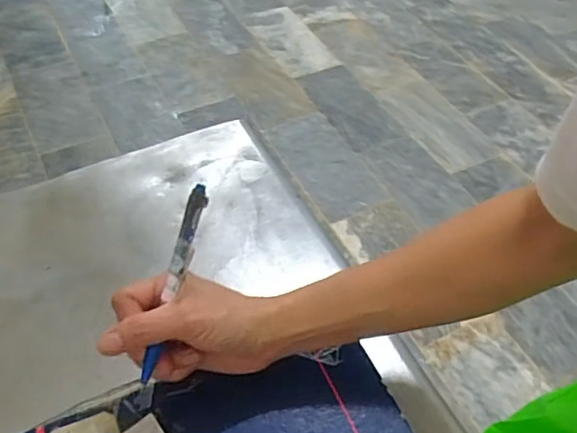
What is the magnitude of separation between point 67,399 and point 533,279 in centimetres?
32.8

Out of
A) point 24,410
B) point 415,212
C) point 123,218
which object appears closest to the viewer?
point 24,410

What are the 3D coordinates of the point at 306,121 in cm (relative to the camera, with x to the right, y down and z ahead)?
(5.5, -28.5, 174.2)

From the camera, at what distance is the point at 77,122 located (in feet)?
5.65

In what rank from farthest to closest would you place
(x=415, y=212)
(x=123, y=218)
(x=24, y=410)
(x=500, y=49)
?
(x=500, y=49) > (x=415, y=212) > (x=123, y=218) > (x=24, y=410)

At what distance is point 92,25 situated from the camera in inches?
77.22

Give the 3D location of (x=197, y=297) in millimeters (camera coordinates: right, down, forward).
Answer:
(-59, 52, 373)

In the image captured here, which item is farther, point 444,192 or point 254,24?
point 254,24

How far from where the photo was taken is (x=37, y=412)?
1.316ft

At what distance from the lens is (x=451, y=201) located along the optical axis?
5.073 ft

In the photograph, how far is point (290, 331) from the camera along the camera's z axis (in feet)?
1.22

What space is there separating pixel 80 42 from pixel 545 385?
165.6 centimetres

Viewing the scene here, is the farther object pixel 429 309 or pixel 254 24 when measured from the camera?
pixel 254 24

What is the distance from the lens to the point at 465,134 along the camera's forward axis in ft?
5.70

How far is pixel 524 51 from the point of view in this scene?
2.01 m

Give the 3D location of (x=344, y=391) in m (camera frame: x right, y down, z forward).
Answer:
(0.039, 0.122, 0.402)

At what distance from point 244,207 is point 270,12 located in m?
1.73

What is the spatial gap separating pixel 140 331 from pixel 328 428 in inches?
5.51

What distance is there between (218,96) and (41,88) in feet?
1.75

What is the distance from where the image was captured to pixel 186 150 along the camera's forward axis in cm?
59.4

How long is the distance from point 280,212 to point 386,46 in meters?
1.64

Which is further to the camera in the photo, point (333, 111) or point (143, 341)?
point (333, 111)

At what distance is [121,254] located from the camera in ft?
1.62
